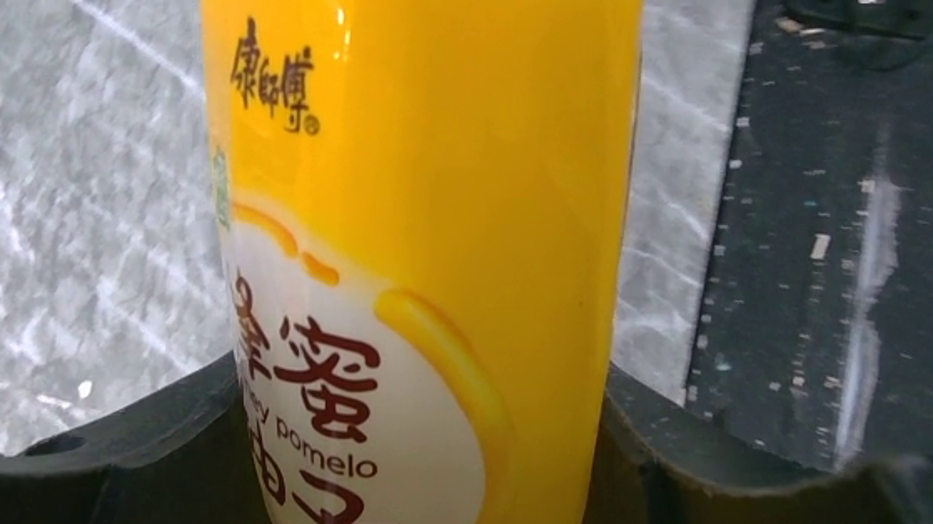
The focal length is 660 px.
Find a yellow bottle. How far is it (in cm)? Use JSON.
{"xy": [419, 12], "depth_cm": 5.4}
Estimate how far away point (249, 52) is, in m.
0.06
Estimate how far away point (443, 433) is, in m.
0.07
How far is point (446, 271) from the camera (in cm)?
6.4
